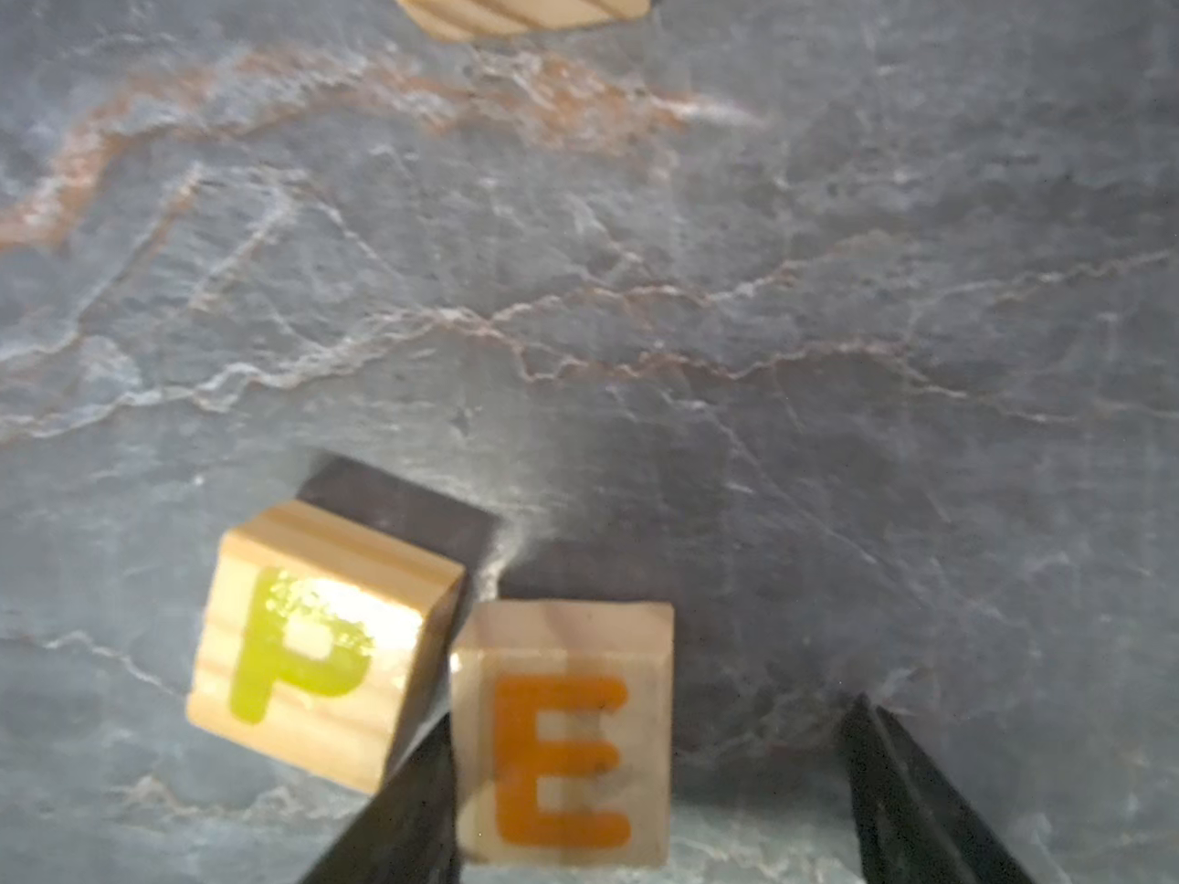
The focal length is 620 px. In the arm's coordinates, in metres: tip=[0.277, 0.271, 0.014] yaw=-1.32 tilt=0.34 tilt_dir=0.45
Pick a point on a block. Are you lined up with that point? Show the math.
Block: pixel (330, 612)
Going straight down, the gripper lands at: (660, 751)
Offset right in the image ≈ -0.044 m
Offset up in the image ≈ 0.025 m
Image right, in the arm's axes = (cos(yaw), sin(yaw)) = (cos(-1.32), sin(-1.32)) = (0.248, -0.969)
Image up, in the arm's axes = (-sin(yaw), cos(yaw)) = (0.969, 0.248)
Move = offset right · image right + offset up · image up = -0.044 · (0.248, -0.969) + 0.025 · (0.969, 0.248) = (0.013, 0.049) m
Goal = tip + move = (0.277, 0.271) + (0.013, 0.049) = (0.290, 0.320) m
Length of the move = √(0.013² + 0.049²) = 0.051 m
Lined up (within 0.02 m)? 0.051 ≥ 0.02, so no
